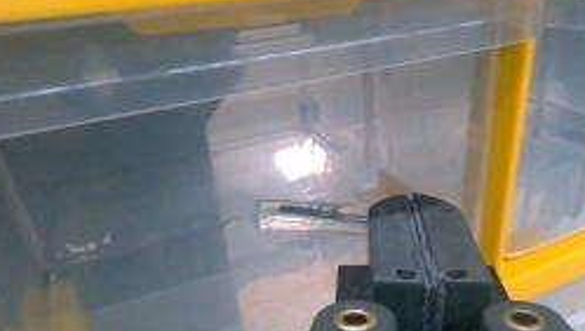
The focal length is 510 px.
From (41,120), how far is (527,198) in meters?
0.124

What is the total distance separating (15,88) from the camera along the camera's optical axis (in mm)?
71

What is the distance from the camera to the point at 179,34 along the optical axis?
7.7 centimetres

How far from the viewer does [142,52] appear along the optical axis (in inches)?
3.00

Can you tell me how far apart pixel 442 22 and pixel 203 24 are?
4.3 cm

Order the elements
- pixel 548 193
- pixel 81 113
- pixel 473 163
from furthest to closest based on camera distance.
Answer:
pixel 548 193 > pixel 473 163 > pixel 81 113

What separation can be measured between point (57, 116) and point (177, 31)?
2.1 centimetres

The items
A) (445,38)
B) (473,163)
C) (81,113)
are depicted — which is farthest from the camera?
(473,163)

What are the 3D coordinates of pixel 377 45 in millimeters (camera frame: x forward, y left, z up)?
(89, -15, 21)

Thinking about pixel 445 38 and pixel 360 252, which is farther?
pixel 360 252

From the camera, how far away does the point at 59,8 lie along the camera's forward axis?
0.225ft

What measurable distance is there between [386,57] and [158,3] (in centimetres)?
3.8

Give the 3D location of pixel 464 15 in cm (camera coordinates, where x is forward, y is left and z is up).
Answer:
(9.3, -3.2, 2.8)

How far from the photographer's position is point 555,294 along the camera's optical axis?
0.149m

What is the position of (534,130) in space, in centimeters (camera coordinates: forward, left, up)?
(13.3, -6.6, 1.0)

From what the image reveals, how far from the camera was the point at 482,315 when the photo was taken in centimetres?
7.2

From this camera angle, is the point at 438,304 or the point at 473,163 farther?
the point at 473,163

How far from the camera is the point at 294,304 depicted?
0.124 m

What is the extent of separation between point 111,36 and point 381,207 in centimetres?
6.6

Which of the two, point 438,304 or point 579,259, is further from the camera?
point 579,259

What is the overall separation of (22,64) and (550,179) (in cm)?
13.2

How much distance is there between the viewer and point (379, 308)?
0.073 metres

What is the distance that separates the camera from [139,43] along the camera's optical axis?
76 millimetres
